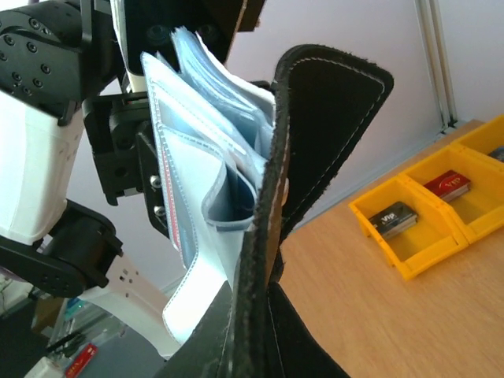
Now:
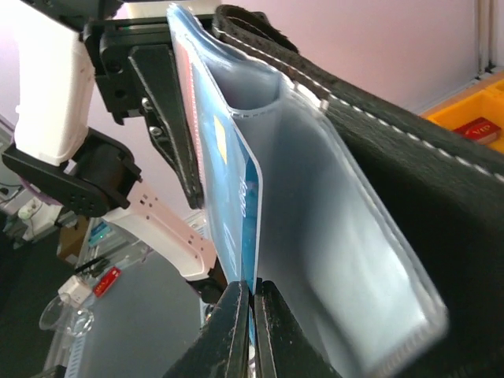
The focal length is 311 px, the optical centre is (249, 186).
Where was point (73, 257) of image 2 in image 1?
[49, 329]
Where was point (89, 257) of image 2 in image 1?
[63, 333]
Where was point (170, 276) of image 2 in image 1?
[149, 354]
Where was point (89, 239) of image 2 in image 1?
[65, 311]
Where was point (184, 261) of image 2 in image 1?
[163, 340]
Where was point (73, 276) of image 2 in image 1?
[43, 359]
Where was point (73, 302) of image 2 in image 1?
out of view
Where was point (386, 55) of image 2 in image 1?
hidden
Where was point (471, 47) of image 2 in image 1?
[432, 105]
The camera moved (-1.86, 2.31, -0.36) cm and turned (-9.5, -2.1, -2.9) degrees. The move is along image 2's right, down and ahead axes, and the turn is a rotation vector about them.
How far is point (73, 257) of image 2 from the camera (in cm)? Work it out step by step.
Match in image 1: (49, 329)
Lens distortion: small
Corrected for the turn = (49, 329) rotated by (9.5, 2.1, 2.9) degrees = (70, 259)
Parallax in x = 70 − 73 = -3 px, too small to triangulate
Estimated depth ≈ 230.4 cm
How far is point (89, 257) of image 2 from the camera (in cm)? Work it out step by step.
Match in image 1: (63, 333)
Lens distortion: small
Corrected for the turn = (63, 333) rotated by (9.5, 2.1, 2.9) degrees = (83, 263)
Parallax in x = 83 − 89 = -6 px, too small to triangulate
Estimated depth ≈ 101.4 cm
